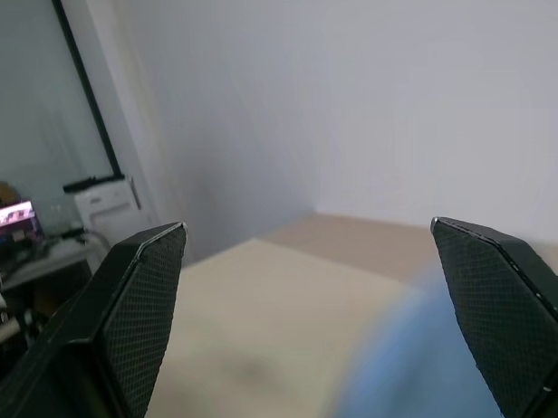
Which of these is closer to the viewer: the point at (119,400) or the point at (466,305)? point at (119,400)
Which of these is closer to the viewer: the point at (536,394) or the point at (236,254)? point at (536,394)
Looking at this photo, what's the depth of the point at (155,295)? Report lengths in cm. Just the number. 7.5
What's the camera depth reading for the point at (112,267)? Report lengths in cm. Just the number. 6.9
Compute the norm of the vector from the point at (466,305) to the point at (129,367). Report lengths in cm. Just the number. 7.4
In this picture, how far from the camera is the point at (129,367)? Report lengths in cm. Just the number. 6.4
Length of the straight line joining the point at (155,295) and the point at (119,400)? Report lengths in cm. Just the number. 2.1
